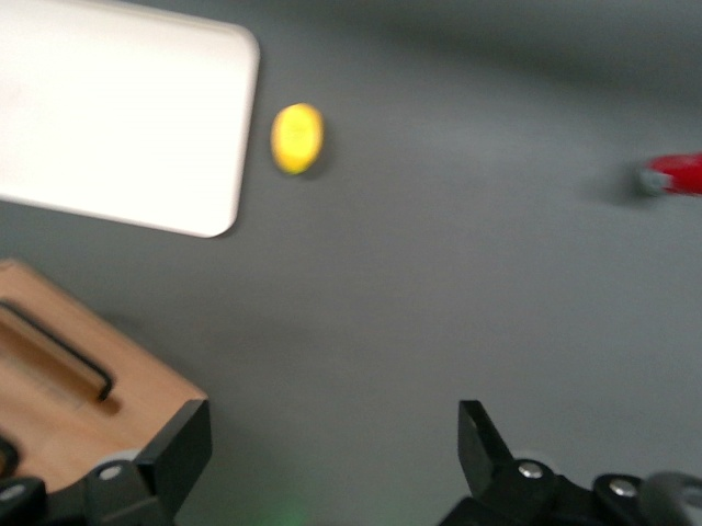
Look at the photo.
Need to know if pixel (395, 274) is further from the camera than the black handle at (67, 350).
yep
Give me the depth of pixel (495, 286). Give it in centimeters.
59.1 cm
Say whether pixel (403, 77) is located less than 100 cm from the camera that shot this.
yep
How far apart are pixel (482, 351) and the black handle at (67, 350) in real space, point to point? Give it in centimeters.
52.9 cm
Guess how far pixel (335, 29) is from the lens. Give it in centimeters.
53.1 cm
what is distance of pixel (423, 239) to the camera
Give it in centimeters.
58.0 cm
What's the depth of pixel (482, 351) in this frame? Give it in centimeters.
60.9 cm
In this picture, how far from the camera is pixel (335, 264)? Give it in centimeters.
58.7 cm
